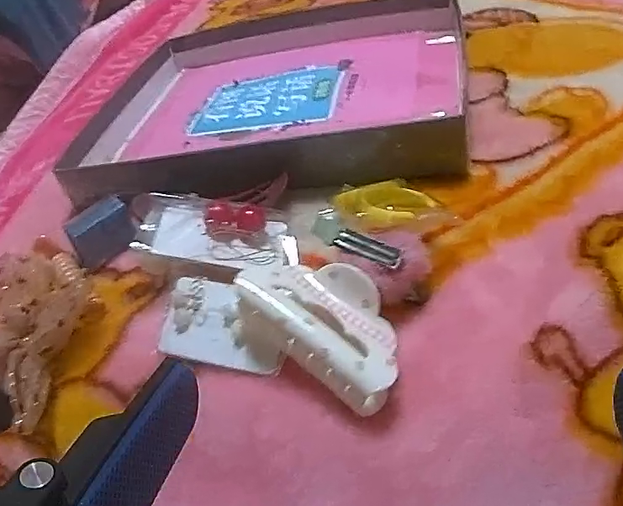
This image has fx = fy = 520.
Tell me how far into the scene the surface at (89,255) sits, measured from the camera.
Answer: 313 millimeters.
is the surface at (560,126) further away than 400 millimeters from cam
Write 1 for yes and 0 for no.
Answer: 0
From where the camera stands, is the surface at (10,70) or the surface at (420,176) closer?
Answer: The surface at (420,176).
Compute the depth of the surface at (82,419) in camera coordinates.
Answer: 239 millimeters.
Is the surface at (536,81) at less than 140 millimeters from the camera? Write 1 for yes and 0 for no.
Answer: 0
